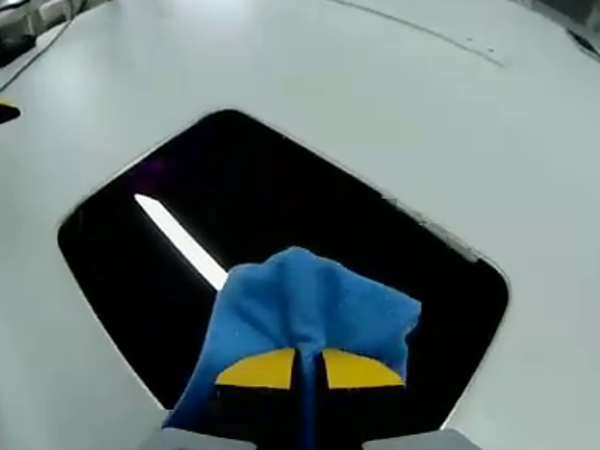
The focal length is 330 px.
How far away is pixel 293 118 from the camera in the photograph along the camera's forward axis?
232 millimetres

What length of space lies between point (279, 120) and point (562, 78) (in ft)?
1.42

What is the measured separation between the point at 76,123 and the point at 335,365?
28.9 centimetres

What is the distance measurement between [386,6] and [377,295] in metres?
0.47

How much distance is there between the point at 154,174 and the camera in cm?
19.2

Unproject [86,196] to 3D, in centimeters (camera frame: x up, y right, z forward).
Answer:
(1.7, -14.1, 18.2)

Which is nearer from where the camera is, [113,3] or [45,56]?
[45,56]

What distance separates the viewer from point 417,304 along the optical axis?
0.401ft

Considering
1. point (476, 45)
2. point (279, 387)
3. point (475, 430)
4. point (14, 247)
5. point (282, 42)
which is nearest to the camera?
point (279, 387)

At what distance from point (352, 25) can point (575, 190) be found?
1.031ft

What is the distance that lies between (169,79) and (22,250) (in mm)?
201

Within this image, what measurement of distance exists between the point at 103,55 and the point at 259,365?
42.1 centimetres

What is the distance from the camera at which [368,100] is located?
24.9 centimetres

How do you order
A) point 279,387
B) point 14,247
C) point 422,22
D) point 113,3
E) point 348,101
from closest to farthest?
1. point 279,387
2. point 14,247
3. point 348,101
4. point 422,22
5. point 113,3

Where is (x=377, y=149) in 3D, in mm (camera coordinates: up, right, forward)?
(51, 53, 214)

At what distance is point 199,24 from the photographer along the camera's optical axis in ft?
1.18

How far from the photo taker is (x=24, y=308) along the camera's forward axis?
0.14 meters

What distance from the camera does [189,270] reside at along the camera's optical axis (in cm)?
15.5

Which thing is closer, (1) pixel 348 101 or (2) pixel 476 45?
(1) pixel 348 101

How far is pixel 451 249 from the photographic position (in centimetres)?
16.3

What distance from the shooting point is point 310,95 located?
9.89 inches

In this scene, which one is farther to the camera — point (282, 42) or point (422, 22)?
point (422, 22)

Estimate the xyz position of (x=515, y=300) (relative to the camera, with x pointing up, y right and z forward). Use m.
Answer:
(-0.043, 0.119, 0.150)
